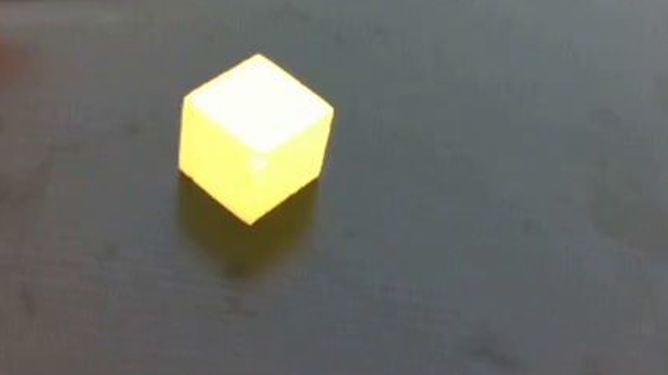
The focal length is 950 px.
**Give your best guess for how wide the yellow cube is.**
around 0.054 m

**Quick one: depth of the yellow cube?**
around 0.316 m

